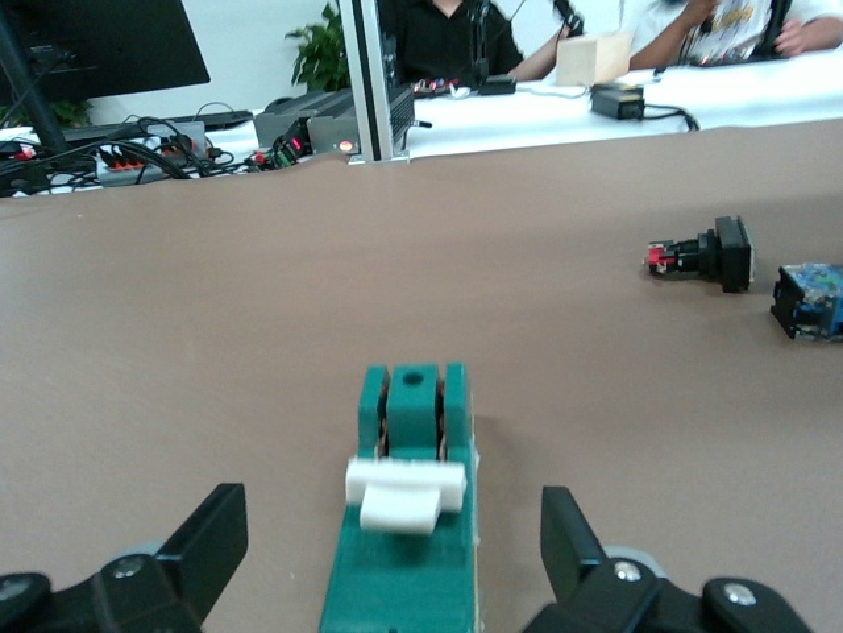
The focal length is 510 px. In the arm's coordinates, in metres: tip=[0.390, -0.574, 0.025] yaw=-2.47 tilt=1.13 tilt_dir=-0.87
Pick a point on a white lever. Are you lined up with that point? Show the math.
White lever: at (406, 491)
Going straight down, the gripper lands at: (393, 515)
Offset right in the image ≈ 0.005 m
Offset up in the image ≈ 0.005 m
Image right, in the arm's axes = (cos(yaw), sin(yaw)) = (cos(-2.47), sin(-2.47)) = (-0.783, -0.622)
Image up, in the arm's axes = (-sin(yaw), cos(yaw)) = (0.622, -0.783)
Move = offset right * image right + offset up * image up = 0.005 * (-0.783, -0.622) + 0.005 * (0.622, -0.783) = (-0.001, -0.007) m
Target = tip + move = (0.390, -0.574) + (-0.001, -0.007) = (0.389, -0.581) m
Length of the move = sqrt((-0.001)^2 + (-0.007)^2) = 0.007 m
Lined up (within 0.02 m)? 0.007 < 0.02, so yes
